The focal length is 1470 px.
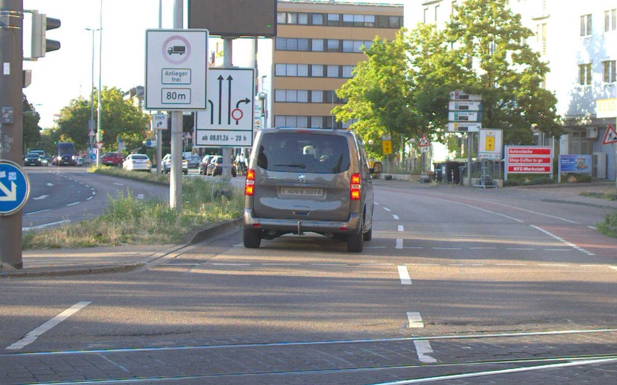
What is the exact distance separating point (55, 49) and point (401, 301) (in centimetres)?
547

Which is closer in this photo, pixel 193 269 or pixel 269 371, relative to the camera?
pixel 269 371

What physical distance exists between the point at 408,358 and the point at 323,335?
1608mm

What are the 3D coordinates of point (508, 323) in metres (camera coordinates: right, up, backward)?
(1.87, -1.22, -13.73)

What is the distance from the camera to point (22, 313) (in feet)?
45.6

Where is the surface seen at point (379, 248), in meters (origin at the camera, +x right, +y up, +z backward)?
(1.22, -0.96, -25.35)

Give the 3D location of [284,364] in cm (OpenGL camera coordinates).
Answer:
(-18, -129, -1109)

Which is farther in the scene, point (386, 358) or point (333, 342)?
point (333, 342)

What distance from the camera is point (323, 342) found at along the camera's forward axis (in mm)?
12401

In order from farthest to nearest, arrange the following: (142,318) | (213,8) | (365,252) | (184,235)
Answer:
(213,8)
(184,235)
(365,252)
(142,318)

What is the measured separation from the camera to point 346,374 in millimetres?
10707

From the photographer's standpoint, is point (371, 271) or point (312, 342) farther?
point (371, 271)

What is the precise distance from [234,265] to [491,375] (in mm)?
9712

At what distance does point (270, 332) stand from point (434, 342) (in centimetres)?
145

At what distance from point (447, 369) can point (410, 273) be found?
28.8 ft

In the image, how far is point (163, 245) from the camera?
22912mm

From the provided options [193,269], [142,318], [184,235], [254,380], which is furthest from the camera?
[184,235]

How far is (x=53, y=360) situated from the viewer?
1138 cm

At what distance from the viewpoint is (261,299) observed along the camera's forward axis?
15.8 m

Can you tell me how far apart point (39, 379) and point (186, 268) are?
9.09 m

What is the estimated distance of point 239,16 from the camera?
1579 inches

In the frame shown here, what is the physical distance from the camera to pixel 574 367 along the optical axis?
11.3m

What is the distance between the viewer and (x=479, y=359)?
451 inches
